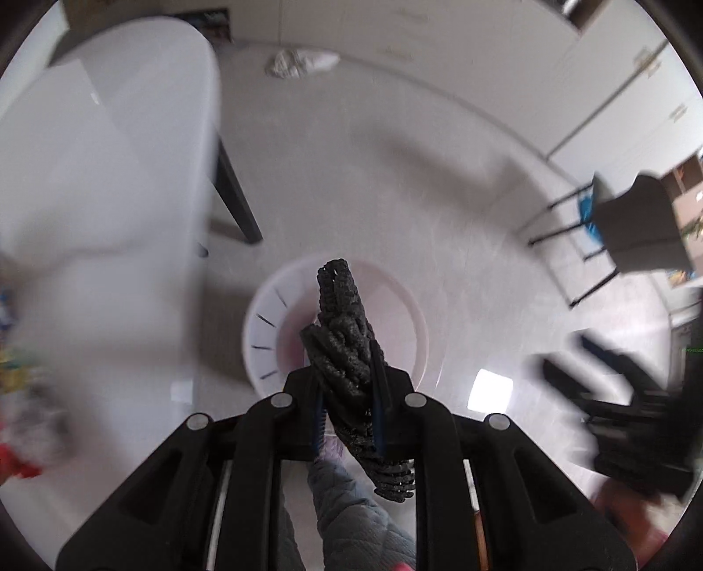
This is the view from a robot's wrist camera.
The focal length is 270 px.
[request] How far back from the lens is the point at [179, 272]?
[reply] 12.5 centimetres
[request] Please report the distance between the lens and the point at [222, 212].
[reply] 91.3 centimetres
[request] how about the point at [361, 218], is it farther than 40 centimetres from the camera
Yes or no?
[reply] yes
